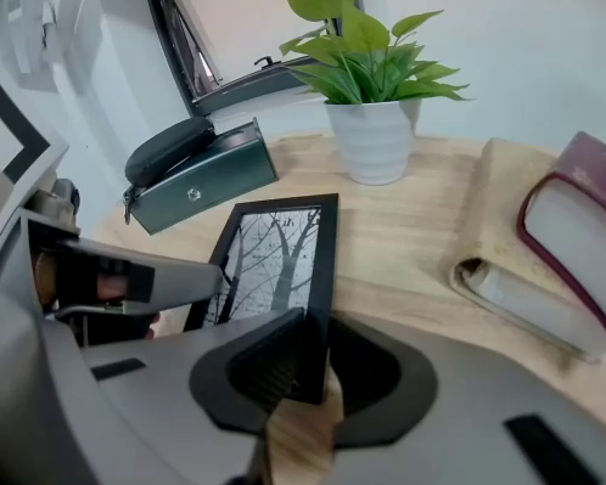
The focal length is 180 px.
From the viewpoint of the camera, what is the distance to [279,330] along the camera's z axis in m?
0.087

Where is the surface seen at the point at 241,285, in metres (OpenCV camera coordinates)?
(-0.049, 0.034, 0.144)

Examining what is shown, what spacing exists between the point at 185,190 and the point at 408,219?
286 mm

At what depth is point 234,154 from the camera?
8.86 inches

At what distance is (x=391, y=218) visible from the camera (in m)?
0.164

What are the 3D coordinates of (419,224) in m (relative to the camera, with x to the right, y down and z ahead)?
(0.107, -0.015, 0.149)

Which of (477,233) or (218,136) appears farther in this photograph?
(218,136)

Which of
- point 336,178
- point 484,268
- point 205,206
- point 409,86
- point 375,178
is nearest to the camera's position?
point 484,268

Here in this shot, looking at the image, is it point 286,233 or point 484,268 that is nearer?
point 484,268

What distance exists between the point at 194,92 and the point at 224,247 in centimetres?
112.1

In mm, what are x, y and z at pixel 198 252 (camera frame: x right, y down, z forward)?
(-125, 13, 211)

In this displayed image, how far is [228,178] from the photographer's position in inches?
9.65

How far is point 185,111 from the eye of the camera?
78.8 centimetres

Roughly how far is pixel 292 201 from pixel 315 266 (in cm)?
6.3

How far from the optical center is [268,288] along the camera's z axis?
13.8 centimetres

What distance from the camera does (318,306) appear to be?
12.0cm

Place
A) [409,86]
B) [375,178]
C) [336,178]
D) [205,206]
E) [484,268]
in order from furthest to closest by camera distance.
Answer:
[205,206] > [336,178] > [375,178] > [409,86] > [484,268]

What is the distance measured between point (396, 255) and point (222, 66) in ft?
4.044

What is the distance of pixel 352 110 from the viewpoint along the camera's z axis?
0.134 m

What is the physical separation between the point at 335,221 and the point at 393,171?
0.354 ft

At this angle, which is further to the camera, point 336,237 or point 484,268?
point 336,237

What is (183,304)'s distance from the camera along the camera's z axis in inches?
4.09

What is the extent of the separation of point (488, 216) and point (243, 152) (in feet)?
0.879
